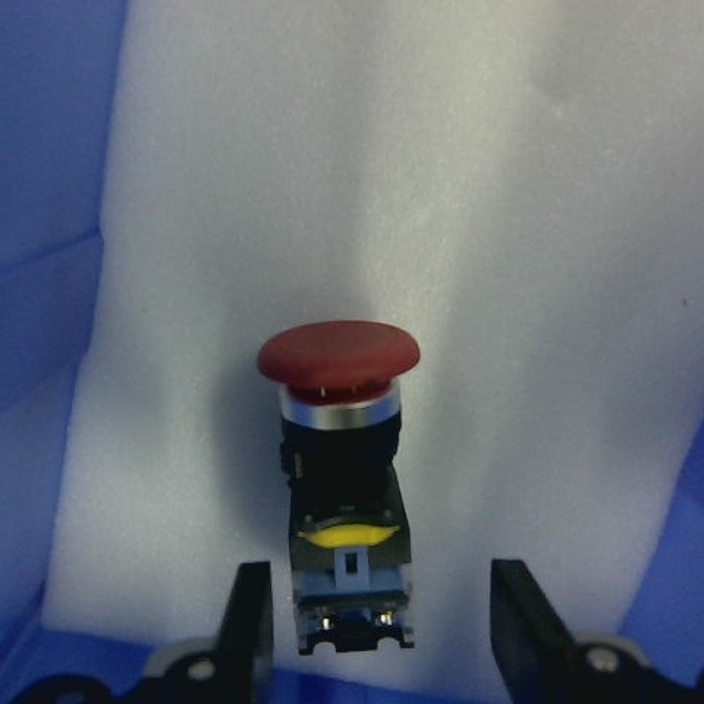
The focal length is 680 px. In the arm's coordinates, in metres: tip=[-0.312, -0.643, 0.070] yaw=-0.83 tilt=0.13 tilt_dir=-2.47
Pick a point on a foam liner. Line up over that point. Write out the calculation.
Foam liner: pixel (547, 187)
Where the gripper would land: (378, 585)
Offset right in the picture ≈ 0.045 m
Offset up in the picture ≈ 0.093 m
Picture right, in the arm's axes = (cos(yaw), sin(yaw)) = (cos(-0.83), sin(-0.83)) = (0.675, -0.738)
Picture up, in the arm's axes = (-sin(yaw), cos(yaw)) = (0.738, 0.675)
Move = offset right × picture right + offset up × picture up = 0.045 × (0.675, -0.738) + 0.093 × (0.738, 0.675) = (0.099, 0.030) m
Target = tip + move = (-0.312, -0.643) + (0.099, 0.030) = (-0.213, -0.613) m
Length of the move = √(0.099² + 0.030²) = 0.103 m
Lined up already (within 0.02 m)? 0.103 ≥ 0.02, so no
